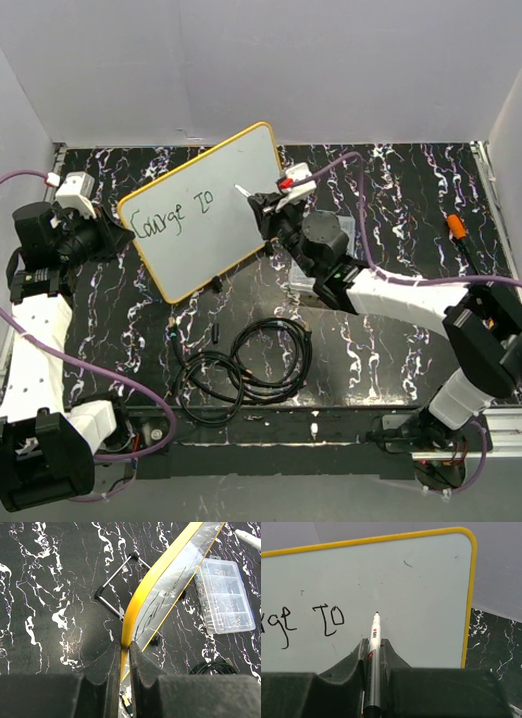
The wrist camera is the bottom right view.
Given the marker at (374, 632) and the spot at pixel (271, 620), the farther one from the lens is the spot at pixel (271, 620).
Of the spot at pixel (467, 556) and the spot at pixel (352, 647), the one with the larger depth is the spot at pixel (352, 647).
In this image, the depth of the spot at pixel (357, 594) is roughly 0.221 m.
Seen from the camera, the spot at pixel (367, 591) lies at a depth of 0.220 m.
